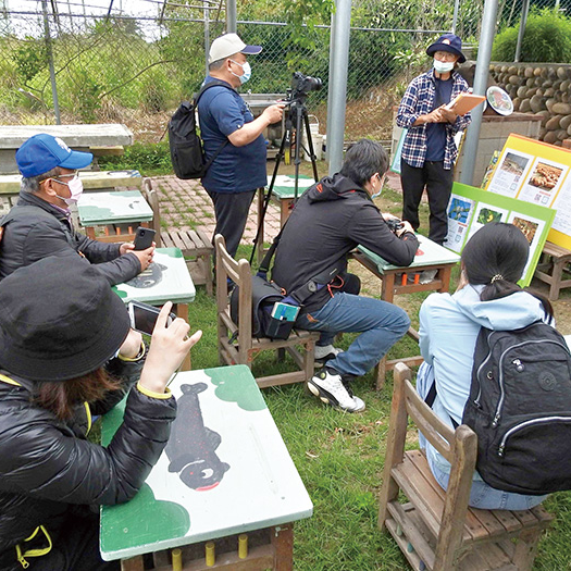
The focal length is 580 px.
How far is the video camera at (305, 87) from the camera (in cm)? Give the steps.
Edge pixels: (288, 88), (321, 88)
Actual span ≈ 22.3 cm
Span in pixels = 321 - 288 = 33 px
Depth = focal length * actual span / span in pixels = 580 * 22.3 / 33 = 391.9 cm
